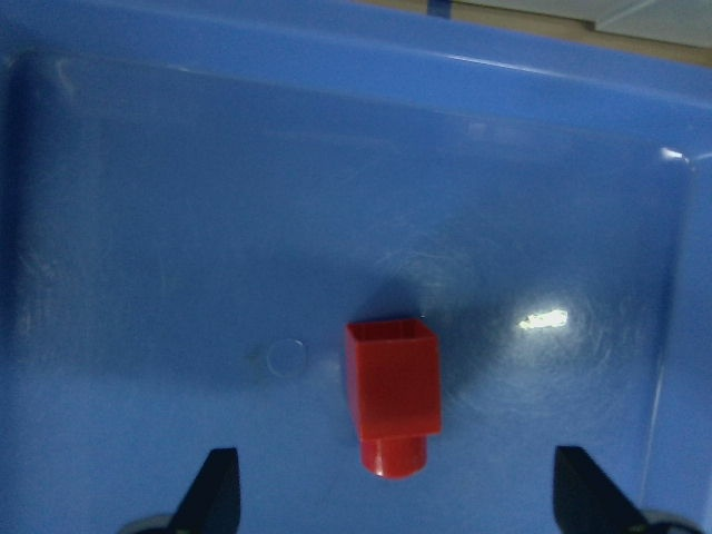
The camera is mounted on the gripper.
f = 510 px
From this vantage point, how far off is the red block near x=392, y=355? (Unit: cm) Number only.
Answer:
18.7
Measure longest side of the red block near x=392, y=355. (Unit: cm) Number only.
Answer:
6.0
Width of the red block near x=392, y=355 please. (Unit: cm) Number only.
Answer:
3.4
